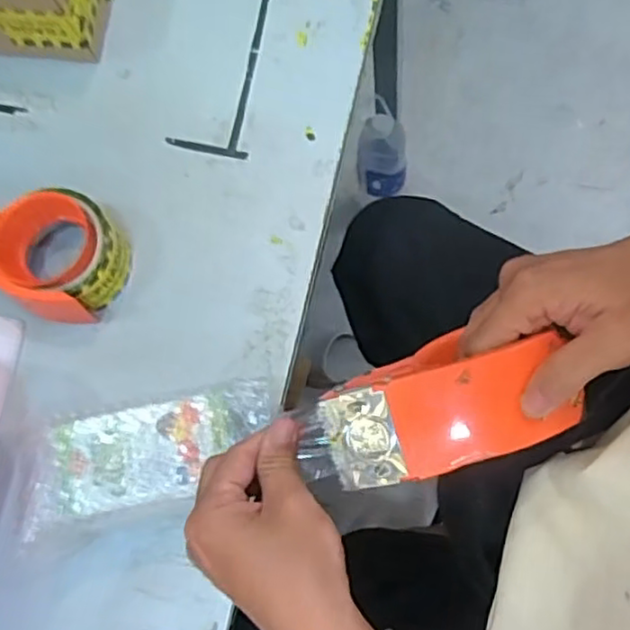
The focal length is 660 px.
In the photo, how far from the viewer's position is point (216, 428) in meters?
0.478

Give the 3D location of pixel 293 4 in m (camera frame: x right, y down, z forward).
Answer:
(-0.015, -0.290, 0.656)

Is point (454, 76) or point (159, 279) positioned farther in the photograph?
point (454, 76)

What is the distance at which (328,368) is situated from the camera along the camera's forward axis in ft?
4.251

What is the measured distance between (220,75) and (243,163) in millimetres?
93

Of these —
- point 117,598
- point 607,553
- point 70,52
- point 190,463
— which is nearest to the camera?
point 607,553

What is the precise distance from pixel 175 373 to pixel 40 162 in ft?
0.750

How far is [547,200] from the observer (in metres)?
1.357

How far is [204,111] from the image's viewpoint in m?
0.639

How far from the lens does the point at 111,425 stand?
0.494m

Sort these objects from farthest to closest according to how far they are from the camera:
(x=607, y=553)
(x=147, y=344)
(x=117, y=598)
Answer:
(x=147, y=344)
(x=117, y=598)
(x=607, y=553)

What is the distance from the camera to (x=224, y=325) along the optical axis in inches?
23.02

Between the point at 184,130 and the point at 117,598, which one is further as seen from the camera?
the point at 184,130

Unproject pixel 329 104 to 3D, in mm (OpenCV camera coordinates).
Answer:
(18, -189, 623)

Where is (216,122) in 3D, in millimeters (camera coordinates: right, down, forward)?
(-84, -172, 633)

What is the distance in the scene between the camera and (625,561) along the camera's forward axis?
318 millimetres

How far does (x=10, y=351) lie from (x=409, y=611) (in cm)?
39.9

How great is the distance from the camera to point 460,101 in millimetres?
1431

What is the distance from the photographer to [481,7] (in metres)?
1.495

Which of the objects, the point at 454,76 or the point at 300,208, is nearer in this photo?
the point at 300,208

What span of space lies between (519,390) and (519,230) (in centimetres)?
106.4

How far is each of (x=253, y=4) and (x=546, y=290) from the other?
0.464 meters

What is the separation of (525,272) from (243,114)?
0.366 metres
